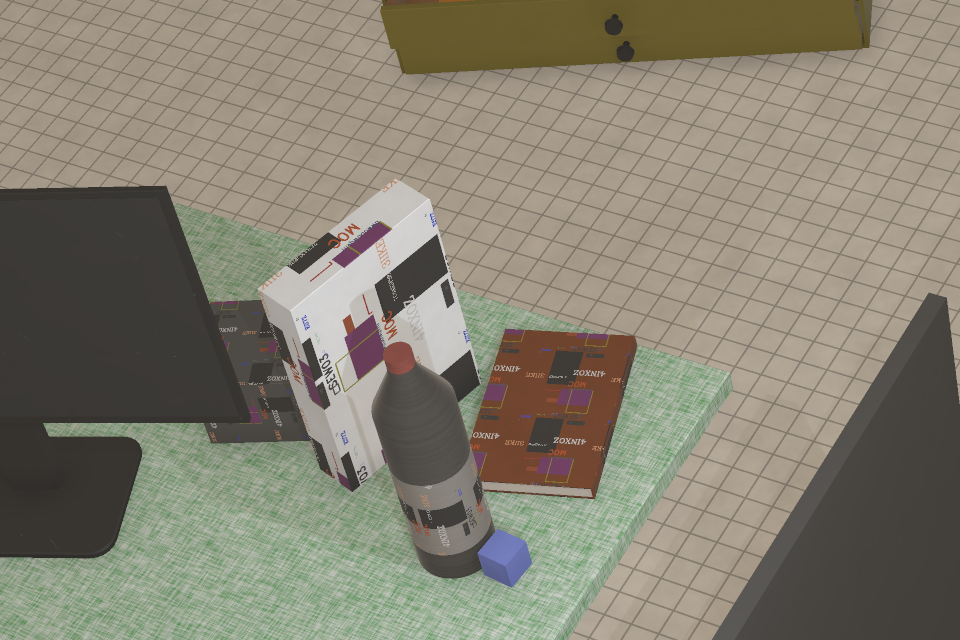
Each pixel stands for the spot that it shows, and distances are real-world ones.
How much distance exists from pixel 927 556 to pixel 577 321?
3.875ft

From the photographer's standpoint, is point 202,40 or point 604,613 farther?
point 202,40

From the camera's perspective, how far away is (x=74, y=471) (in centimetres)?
355.9

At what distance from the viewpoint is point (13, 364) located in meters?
3.374

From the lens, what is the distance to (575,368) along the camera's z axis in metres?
3.510

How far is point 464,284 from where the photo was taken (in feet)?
14.973

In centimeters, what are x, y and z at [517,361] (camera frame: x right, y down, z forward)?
(4.2, 4.6, 353.4)

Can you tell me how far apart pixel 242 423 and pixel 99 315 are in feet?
0.970

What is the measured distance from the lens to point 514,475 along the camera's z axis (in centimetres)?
342.0

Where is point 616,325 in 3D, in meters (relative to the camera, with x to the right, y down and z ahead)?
(0.192, 0.008, 4.452)

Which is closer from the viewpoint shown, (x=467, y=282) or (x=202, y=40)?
(x=467, y=282)

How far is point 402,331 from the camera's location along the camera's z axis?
340.5 centimetres

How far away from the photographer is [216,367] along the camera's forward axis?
3323 mm

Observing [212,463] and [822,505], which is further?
[212,463]

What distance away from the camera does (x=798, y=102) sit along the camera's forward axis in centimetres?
468.9

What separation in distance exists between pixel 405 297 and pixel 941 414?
58.0 cm

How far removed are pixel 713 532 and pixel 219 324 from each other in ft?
2.965

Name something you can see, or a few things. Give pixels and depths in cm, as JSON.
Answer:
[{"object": "book", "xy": [551, 412], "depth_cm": 347.2}, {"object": "box", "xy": [359, 315], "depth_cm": 334.2}]
